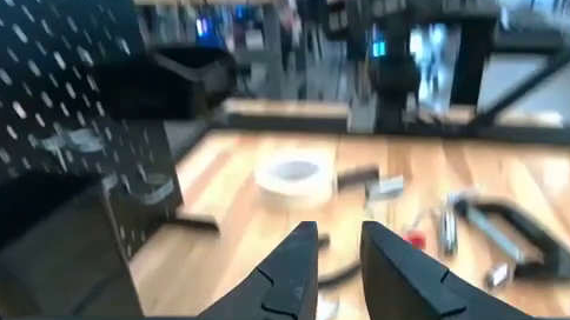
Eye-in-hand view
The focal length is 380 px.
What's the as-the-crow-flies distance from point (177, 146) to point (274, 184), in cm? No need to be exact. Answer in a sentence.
Point (177, 146) and point (274, 184) are 27 centimeters apart.
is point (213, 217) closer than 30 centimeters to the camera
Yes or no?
no
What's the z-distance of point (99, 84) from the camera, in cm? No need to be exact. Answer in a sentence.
The z-distance from the camera to point (99, 84) is 35 centimeters.
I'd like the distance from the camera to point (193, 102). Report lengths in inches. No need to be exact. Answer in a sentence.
Point (193, 102) lies at roughly 13 inches from the camera.
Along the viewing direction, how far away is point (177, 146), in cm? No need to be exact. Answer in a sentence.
The range from the camera to point (177, 146) is 71 centimeters.
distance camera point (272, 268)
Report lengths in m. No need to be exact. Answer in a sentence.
The distance from the camera to point (272, 268) is 0.07 meters.
